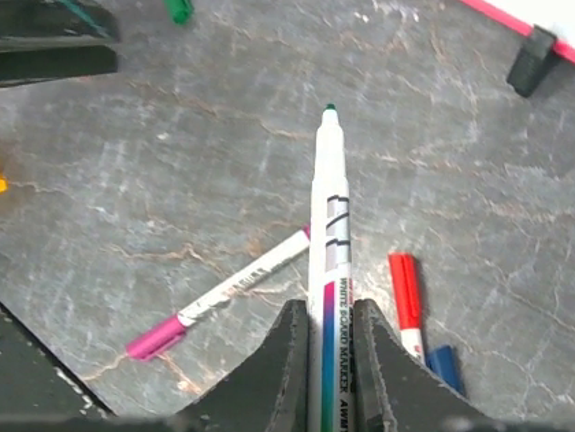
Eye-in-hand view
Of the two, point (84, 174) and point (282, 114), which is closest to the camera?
Of point (84, 174) and point (282, 114), the camera is closer to point (282, 114).
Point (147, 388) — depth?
From the viewpoint of this photo, point (147, 388) is 37 cm away.
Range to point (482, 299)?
Relative to the camera, point (482, 299) sits at a depth of 29 cm.
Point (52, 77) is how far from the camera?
Point (52, 77) is at a depth of 38 cm.
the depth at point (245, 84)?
In this image, the depth of point (245, 84) is roughly 38 cm.
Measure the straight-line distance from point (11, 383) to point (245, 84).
Point (245, 84) lies at a distance from point (11, 383) of about 25 cm.
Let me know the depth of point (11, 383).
Along the camera's viewing axis, point (11, 383) is 41 cm out.
